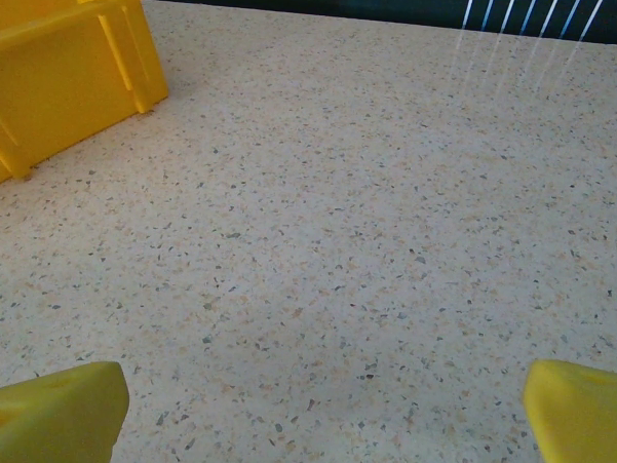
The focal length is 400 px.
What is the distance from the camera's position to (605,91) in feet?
1.018

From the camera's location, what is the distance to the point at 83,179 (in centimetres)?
25.1

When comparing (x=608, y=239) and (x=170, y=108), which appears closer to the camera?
(x=608, y=239)

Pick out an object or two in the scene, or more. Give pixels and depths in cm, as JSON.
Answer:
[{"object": "yellow-orange bin", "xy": [60, 65], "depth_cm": 23.4}]

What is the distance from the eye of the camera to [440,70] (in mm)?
330

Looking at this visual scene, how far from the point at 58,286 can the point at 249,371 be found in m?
0.109

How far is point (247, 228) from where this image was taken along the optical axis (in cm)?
22.5

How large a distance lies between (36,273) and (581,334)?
27.0cm

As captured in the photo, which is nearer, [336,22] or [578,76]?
[578,76]

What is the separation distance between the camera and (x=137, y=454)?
155 mm

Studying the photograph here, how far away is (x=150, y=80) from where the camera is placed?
0.927 feet

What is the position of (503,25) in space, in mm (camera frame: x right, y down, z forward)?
(187, -198, 379)

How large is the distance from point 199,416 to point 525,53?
0.378 metres

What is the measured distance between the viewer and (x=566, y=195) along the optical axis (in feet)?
0.785

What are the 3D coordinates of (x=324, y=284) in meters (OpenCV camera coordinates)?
(0.008, 0.027, 0.202)

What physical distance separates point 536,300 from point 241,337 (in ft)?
0.474

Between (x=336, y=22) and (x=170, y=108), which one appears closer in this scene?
(x=170, y=108)

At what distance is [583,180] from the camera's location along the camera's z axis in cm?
24.7
